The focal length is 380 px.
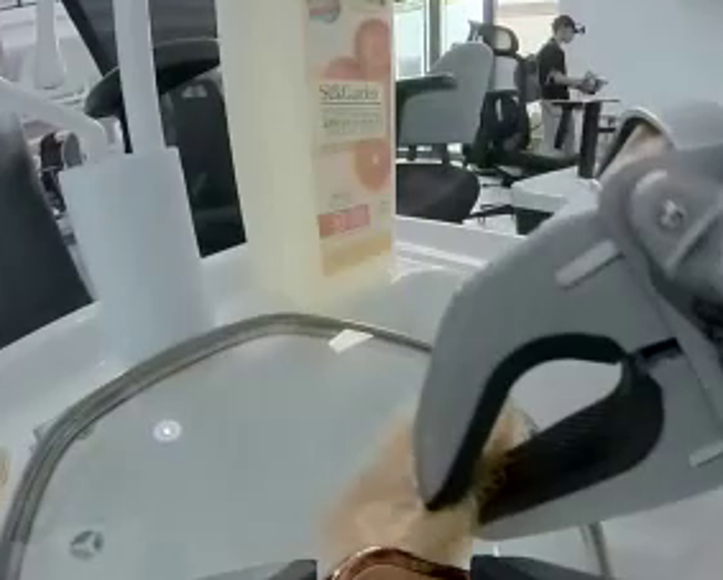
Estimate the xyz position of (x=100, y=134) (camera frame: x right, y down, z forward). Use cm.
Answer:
(-11.2, -7.1, 15.2)

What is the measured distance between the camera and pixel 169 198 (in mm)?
168

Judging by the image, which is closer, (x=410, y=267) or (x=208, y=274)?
(x=208, y=274)

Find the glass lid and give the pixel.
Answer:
[190, 468]

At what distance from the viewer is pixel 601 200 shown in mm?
74

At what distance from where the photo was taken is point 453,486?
119mm

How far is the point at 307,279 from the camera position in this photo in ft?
0.803

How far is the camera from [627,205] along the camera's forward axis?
69 mm

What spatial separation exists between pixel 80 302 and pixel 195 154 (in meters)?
0.434

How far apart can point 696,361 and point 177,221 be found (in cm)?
19.8

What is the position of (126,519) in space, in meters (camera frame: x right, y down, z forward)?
(-0.117, 0.105, 0.149)

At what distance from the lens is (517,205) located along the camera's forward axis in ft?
2.170

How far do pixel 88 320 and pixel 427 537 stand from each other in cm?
22.1

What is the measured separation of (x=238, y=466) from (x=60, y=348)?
126 millimetres

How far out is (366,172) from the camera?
0.249 meters

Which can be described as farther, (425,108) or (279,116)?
(425,108)

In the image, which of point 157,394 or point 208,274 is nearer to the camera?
point 157,394

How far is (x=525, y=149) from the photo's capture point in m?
2.075
